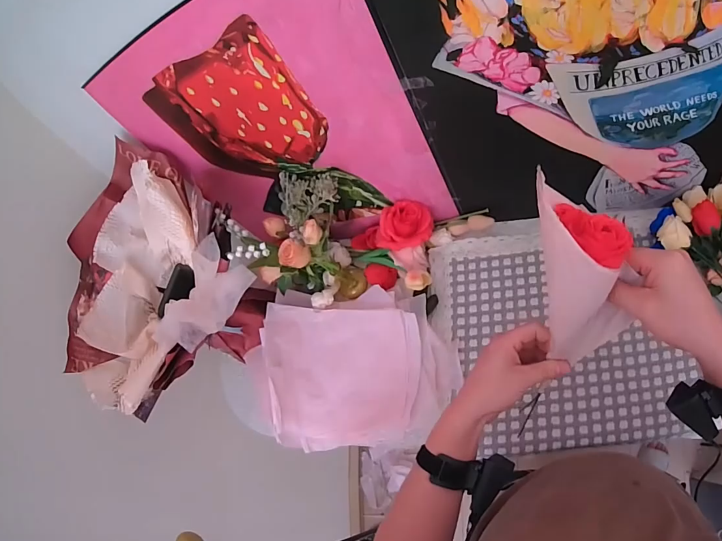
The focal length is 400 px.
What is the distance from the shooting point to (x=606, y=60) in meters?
0.334

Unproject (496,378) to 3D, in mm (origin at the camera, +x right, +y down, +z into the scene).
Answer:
(141, 117, 401)

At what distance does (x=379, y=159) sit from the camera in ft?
1.889

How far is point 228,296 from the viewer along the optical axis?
0.540 metres

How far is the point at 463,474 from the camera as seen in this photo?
391 millimetres

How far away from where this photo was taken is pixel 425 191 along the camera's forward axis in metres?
0.634

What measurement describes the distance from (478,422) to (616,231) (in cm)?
25.0

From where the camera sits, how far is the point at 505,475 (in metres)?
0.383

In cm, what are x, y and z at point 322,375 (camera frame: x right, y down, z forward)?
(-7.1, 17.7, 67.5)

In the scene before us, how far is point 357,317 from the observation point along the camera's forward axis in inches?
26.70

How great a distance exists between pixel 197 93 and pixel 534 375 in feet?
1.813

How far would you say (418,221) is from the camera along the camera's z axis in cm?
65.4

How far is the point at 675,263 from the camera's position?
0.253 m

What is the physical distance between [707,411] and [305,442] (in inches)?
22.84

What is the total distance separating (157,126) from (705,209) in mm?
898

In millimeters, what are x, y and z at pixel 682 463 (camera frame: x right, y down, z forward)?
(973, 635, 856)

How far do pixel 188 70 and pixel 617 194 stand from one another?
66.6 cm
